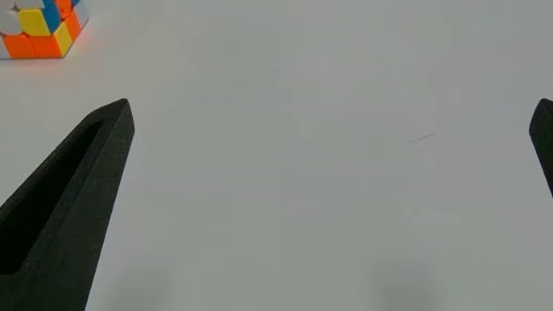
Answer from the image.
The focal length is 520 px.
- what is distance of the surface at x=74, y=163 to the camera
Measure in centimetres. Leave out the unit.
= 10.7
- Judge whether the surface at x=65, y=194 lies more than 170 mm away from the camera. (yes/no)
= no
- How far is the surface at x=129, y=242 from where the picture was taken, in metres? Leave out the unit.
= 0.242
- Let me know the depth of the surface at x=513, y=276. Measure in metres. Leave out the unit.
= 0.224
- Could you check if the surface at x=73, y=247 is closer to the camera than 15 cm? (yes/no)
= yes
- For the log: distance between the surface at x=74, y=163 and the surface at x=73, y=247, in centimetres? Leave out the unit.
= 2.0
